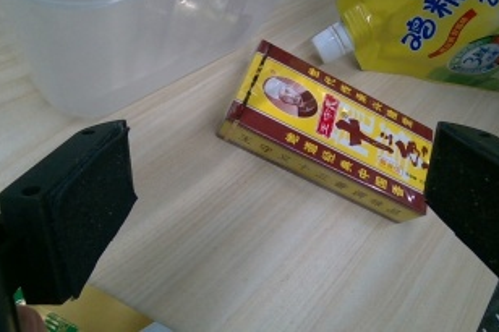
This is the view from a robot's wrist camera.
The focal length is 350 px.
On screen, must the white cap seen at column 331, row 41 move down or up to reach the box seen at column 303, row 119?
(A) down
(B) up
A
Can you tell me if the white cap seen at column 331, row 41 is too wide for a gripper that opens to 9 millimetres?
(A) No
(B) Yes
B
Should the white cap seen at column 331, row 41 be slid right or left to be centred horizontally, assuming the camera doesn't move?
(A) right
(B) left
B
